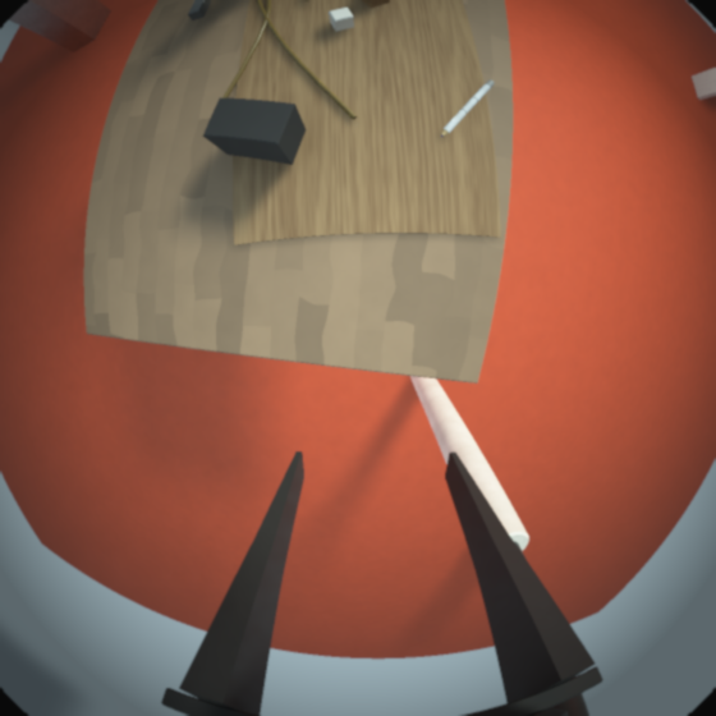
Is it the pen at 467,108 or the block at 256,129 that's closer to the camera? Going with the block.
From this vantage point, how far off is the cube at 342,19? 18.8 cm, roughly.
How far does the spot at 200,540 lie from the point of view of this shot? The depth is 164.1 cm.
